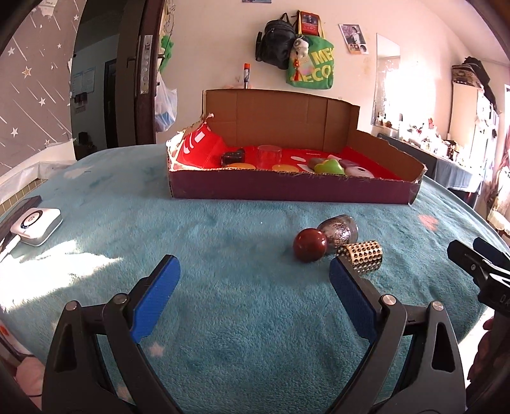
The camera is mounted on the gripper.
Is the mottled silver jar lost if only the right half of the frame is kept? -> no
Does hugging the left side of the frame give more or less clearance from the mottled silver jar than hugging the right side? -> more
